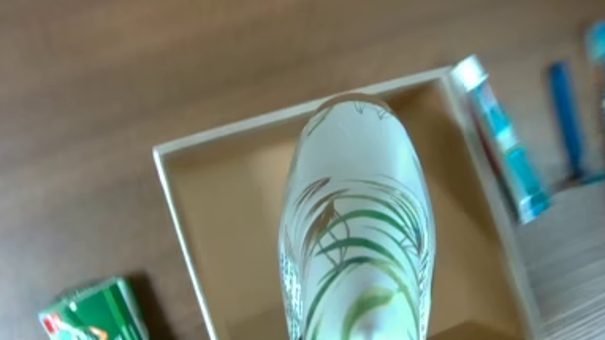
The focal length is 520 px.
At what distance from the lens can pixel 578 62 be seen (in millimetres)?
442

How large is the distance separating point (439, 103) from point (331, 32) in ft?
0.426

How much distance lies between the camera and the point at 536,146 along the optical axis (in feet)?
1.402

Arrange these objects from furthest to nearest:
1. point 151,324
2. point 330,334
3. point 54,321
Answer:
point 151,324 → point 54,321 → point 330,334

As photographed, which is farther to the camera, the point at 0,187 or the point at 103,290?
the point at 0,187

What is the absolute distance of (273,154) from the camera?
402 millimetres

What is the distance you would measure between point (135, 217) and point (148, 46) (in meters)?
0.130

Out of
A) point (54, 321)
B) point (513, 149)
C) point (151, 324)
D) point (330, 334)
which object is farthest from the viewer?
point (513, 149)

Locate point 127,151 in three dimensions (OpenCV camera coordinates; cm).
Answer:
(-12.7, -1.4, 39.4)

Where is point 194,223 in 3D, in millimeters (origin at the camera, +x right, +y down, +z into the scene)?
(-78, 40, 391)

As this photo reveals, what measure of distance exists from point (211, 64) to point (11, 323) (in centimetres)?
22.8

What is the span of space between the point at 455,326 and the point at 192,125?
0.256 metres

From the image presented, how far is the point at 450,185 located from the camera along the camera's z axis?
36.3 centimetres

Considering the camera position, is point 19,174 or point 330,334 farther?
point 19,174

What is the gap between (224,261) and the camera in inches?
15.36

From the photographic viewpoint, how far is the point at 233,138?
0.318m

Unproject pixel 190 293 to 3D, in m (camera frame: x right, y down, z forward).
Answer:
(-0.080, 0.090, 0.385)

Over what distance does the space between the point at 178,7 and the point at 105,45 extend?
0.201 ft

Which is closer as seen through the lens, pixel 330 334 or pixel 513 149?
pixel 330 334

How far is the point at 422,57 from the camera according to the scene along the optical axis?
0.427 meters

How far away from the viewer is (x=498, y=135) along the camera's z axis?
0.405m

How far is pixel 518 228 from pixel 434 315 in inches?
4.08

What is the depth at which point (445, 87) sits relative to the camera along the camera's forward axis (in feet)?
1.046
